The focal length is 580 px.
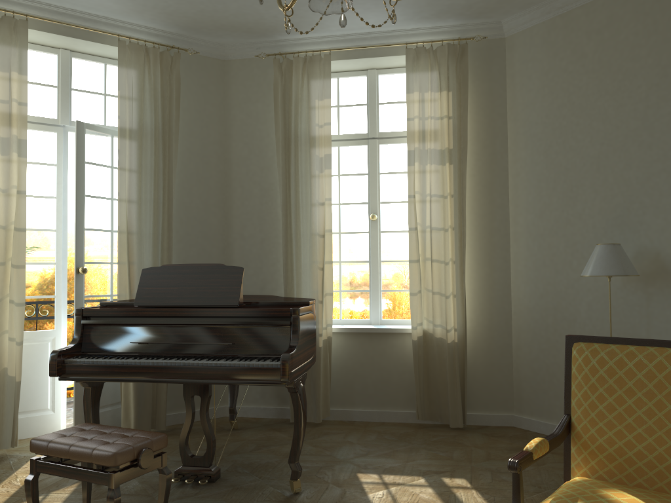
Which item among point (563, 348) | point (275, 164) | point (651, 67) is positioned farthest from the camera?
point (275, 164)

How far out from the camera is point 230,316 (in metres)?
3.60

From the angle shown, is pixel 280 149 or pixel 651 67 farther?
pixel 280 149

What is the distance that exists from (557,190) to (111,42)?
406 centimetres

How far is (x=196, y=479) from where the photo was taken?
383 cm

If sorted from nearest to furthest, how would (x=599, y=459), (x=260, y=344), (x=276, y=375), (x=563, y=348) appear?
(x=599, y=459) < (x=276, y=375) < (x=260, y=344) < (x=563, y=348)

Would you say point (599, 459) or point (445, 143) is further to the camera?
point (445, 143)

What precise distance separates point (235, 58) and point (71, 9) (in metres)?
1.50

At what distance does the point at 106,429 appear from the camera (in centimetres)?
302

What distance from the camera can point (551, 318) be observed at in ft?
15.9

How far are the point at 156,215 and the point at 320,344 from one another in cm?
184

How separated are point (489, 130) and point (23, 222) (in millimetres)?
3992

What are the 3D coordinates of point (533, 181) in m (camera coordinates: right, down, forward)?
(1.70, -0.60, 5.01)

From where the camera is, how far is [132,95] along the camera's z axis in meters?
5.01

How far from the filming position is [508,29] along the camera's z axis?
205 inches

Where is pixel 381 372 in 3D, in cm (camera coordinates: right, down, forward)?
(42, 112, 536)

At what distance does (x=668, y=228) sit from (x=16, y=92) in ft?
16.4

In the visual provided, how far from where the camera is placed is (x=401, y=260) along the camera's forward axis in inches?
224

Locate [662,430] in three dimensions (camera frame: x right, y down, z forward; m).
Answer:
(1.21, 0.66, 2.16)

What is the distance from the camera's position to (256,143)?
566 cm

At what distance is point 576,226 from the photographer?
15.3ft

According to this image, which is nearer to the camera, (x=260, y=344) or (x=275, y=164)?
(x=260, y=344)

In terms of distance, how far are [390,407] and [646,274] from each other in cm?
243
